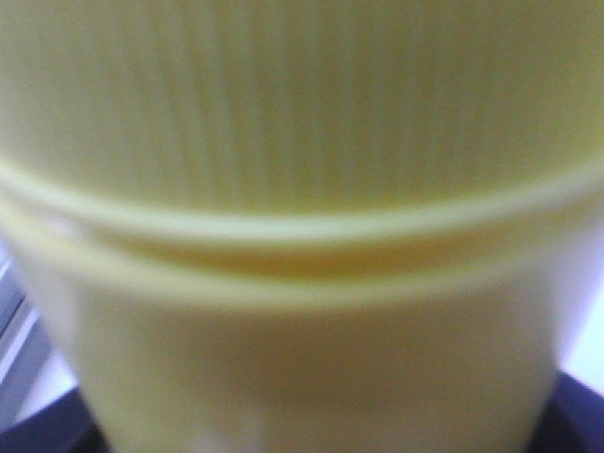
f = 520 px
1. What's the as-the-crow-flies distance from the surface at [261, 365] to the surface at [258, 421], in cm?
Estimated: 0.8 centimetres.
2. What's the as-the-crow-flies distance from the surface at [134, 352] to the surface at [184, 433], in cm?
Estimated: 1.5 centimetres.
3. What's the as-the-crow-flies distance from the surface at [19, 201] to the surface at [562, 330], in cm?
Estimated: 12.0 centimetres.
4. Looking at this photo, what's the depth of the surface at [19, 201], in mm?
The depth is 98 millimetres.
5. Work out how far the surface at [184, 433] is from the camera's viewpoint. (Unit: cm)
6.6 centimetres or so.
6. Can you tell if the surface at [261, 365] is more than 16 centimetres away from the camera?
nope
